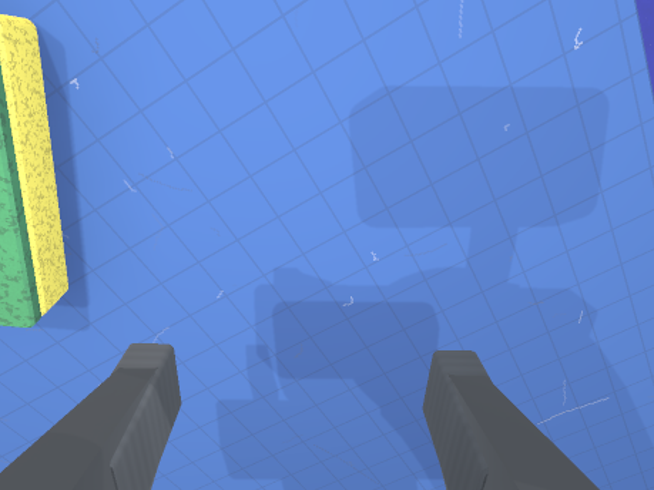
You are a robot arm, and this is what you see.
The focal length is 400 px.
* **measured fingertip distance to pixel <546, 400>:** 0.185 m
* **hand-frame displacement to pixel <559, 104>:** right 0.094 m, up 0.051 m, forward 0.084 m
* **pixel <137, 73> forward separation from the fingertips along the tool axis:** 0.077 m
